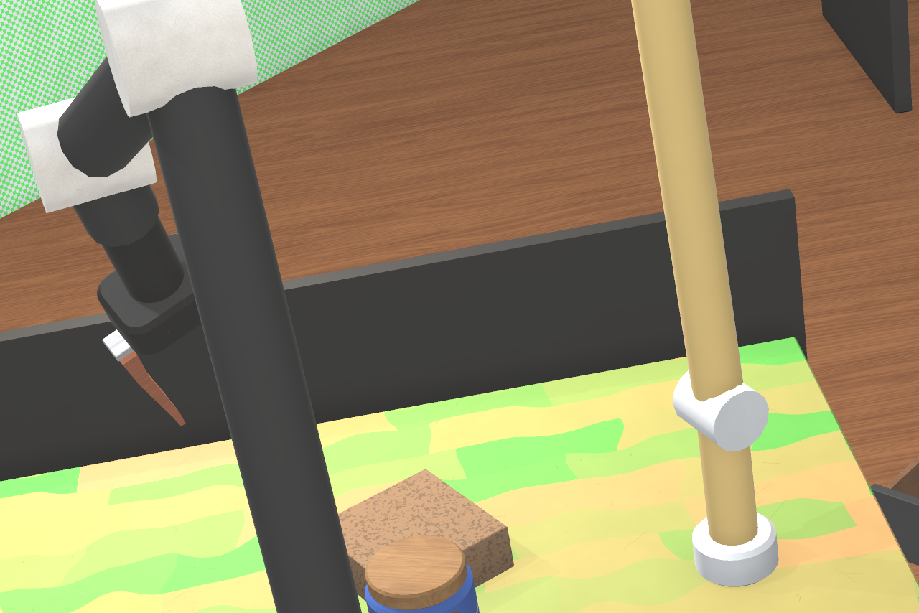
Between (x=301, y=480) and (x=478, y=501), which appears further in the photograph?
(x=478, y=501)

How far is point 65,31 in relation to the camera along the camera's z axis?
409.0cm

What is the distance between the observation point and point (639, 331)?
1982 millimetres

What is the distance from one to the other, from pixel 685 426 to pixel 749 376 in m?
0.103

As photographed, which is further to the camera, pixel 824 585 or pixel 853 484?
pixel 853 484

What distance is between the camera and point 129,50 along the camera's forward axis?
0.998 meters

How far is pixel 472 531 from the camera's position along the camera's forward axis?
1.719 meters

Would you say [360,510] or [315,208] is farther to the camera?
[315,208]

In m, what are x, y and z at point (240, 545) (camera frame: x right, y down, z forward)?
(-0.203, 0.222, 1.831)

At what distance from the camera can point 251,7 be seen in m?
4.442

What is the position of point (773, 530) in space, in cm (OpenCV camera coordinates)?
(26.7, 19.0, 167.3)

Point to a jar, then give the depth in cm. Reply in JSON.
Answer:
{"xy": [420, 578], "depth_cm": 150.3}

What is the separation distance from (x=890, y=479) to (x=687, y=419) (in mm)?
1283

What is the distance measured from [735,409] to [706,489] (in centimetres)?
9.7

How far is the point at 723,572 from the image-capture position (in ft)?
5.439

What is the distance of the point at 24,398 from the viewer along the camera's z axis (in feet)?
6.403

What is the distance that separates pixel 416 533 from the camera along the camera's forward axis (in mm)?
1729

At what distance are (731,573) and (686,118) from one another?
0.416 meters
